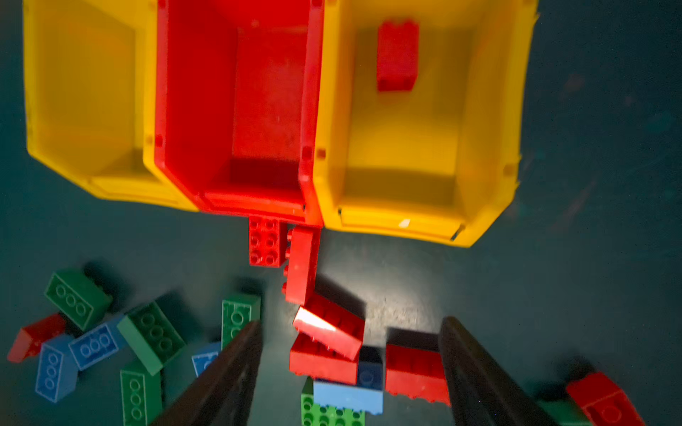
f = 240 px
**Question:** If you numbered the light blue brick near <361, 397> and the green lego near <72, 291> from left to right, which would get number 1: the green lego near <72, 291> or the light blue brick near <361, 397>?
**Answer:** The green lego

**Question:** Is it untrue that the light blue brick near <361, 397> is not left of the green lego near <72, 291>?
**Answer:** No

